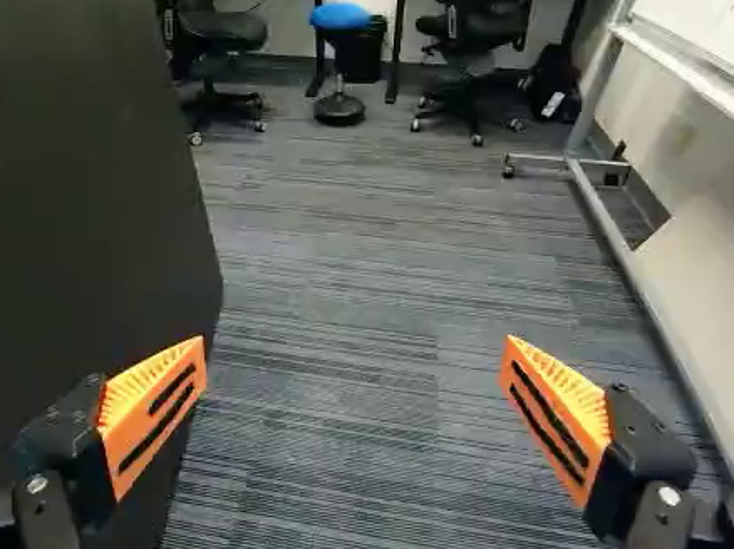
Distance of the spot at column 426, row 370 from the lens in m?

1.18

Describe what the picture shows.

Two orange gripper fingers reach into view over an open carpeted floor, with black office chairs and a stool at the far end, a dark panel on the left and a metal-framed stand on the right.

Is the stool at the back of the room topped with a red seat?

No, the stool's seat is blue.

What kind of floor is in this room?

The floor is covered in grey carpet with a streaky, striped pattern.

